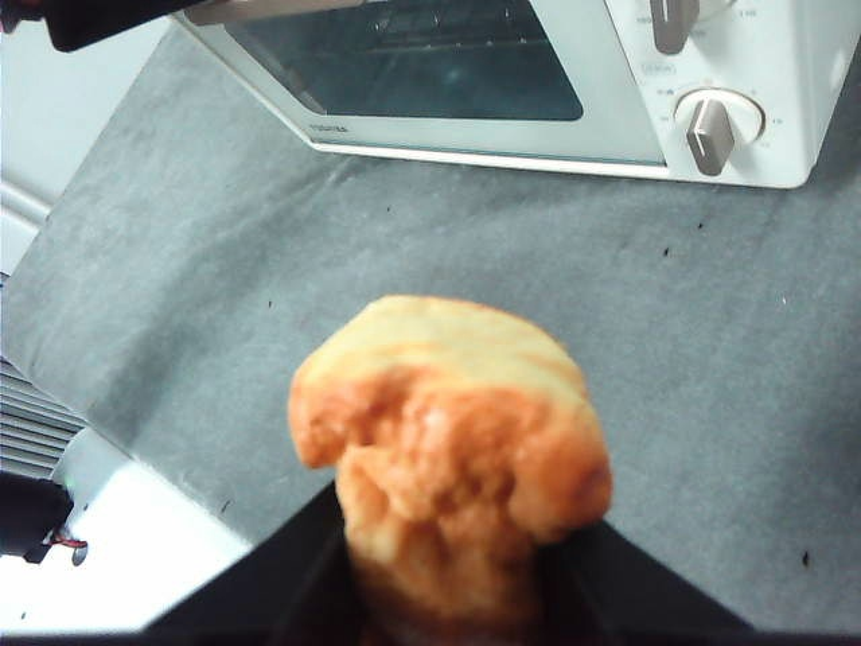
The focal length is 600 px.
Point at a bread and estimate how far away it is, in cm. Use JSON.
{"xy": [451, 451], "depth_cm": 7.8}
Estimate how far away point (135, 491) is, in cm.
48.8
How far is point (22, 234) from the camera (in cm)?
133.8
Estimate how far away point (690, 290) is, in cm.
31.8
